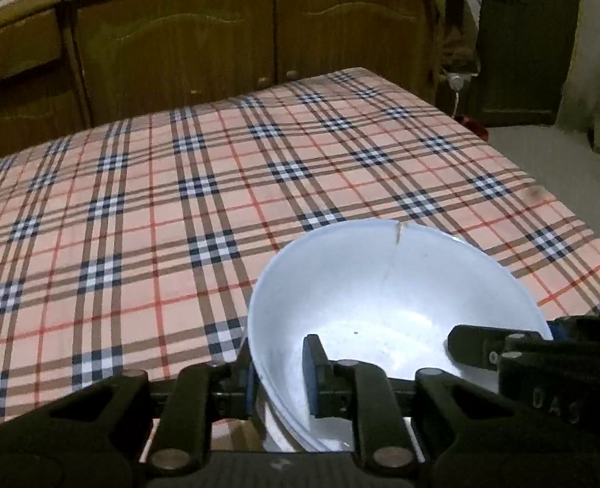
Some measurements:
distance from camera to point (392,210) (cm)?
approx. 34.6 cm
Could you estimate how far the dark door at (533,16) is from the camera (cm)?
approx. 127.3 cm
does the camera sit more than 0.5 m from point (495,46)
yes
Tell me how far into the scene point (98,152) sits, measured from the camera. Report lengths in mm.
approx. 435 mm
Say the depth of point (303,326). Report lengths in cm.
approx. 17.3 cm
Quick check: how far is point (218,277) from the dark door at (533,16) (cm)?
approx. 188.0 cm
